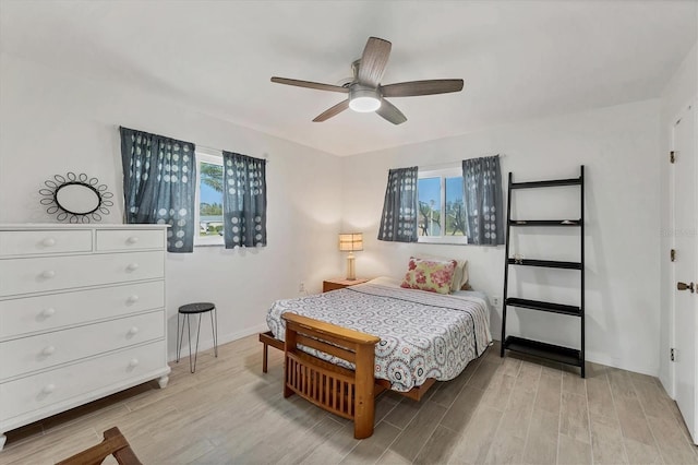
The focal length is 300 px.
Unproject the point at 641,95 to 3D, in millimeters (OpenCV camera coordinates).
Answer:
(2530, -1183, 2568)

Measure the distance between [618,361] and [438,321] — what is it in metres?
1.93

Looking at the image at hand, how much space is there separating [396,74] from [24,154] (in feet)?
9.20

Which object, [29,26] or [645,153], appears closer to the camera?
[29,26]

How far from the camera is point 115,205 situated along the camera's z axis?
2547 millimetres

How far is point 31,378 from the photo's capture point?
5.92ft

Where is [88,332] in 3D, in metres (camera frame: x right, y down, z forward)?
(-1.77, 0.68, 2.02)

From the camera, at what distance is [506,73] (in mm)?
2283

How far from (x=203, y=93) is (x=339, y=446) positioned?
2.96 meters

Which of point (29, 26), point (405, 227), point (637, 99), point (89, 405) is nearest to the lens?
point (29, 26)

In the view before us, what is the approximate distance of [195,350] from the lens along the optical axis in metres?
3.00

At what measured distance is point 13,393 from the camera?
175 cm

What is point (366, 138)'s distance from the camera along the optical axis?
390 cm

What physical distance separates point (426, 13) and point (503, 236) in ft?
8.06

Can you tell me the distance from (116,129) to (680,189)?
175 inches

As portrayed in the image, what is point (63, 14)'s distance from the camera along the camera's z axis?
1.72m

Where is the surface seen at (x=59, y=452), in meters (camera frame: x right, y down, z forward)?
(-1.67, 1.27, 1.72)

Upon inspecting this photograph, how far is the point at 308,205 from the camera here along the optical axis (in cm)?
426

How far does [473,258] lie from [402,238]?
930 mm

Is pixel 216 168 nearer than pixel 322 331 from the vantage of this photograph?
No

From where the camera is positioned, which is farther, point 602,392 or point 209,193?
point 209,193

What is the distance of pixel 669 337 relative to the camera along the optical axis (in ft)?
7.73

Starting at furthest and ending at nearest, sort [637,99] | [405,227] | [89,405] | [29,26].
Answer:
[405,227], [637,99], [89,405], [29,26]
